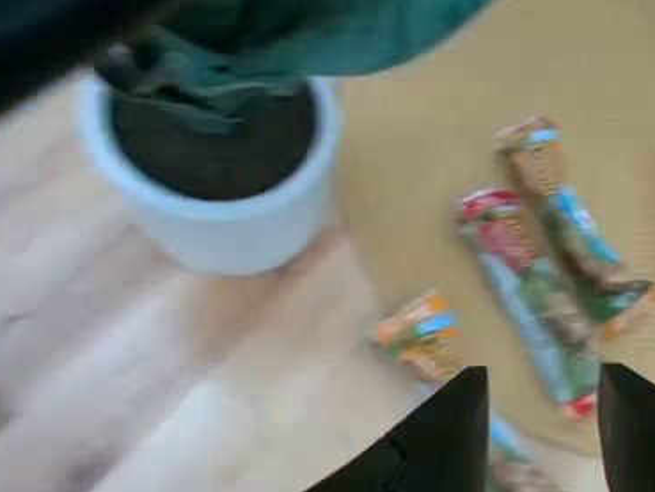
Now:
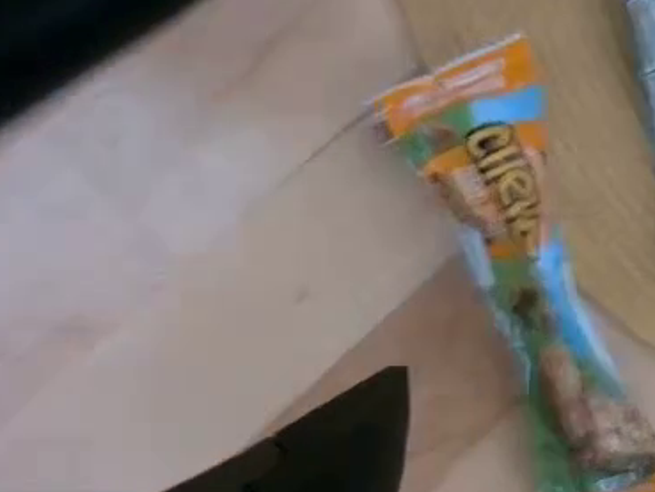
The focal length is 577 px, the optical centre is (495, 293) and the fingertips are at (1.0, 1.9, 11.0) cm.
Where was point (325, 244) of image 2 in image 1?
[354, 406]
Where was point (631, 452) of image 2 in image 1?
out of view
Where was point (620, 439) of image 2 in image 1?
[532, 487]
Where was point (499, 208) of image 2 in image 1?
[443, 371]
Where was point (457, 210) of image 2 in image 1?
[421, 376]
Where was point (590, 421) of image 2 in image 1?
[511, 476]
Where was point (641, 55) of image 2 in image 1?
[497, 286]
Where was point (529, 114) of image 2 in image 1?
[447, 324]
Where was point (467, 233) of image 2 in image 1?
[429, 387]
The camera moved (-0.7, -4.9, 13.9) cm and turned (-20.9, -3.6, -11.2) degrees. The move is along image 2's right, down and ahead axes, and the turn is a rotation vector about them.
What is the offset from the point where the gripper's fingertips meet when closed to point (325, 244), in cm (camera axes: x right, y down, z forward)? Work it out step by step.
In image 1: (354, 406)
Lens distortion: small
With the camera's turn undone = (354, 406) rotated by (20.9, 3.6, 11.2) degrees = (393, 168)
Shift in y = 168 − 244 = -76 px
Pixels from centre = 168 − 293 = -125 px
Depth = (focal length × move down − pixels from centre × move ahead) / shift = (577 × (-4.9) − (-125) × 13.9) / (-76) = (-2827.3 − (-1737.5)) / (-76) = -1089.8 / (-76) = 14.3 cm
Right of the camera = (x − centre x) × depth / focal length = (325 − 495) × 14.3 / 577 = -4.2 cm
Down from the camera = (y − centre y) × depth / focal length = (244 − 293) × 14.3 / 577 = -1.2 cm
Offset = (right, down, depth) − fingertips = (-4.2, -1.2, 14.3) − (1.0, 1.9, 11.0) = (-5.2, -3.1, 3.3) cm
Between the fingers? no
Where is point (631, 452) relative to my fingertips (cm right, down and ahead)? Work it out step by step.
In image 1: out of view, so can't triangulate
Estimated depth ≈ 16.3 cm
Right of the camera = (x − centre x) × depth / focal length = (631 − 495) × 16.3 / 577 = 3.8 cm
Down from the camera = (y − centre y) × depth / focal length = (452 − 293) × 16.3 / 577 = 4.5 cm
Offset = (right, down, depth) − fingertips = (3.8, 4.5, 16.3) − (1.0, 1.9, 11.0) = (2.8, 2.6, 5.3) cm
Between the fingers? no
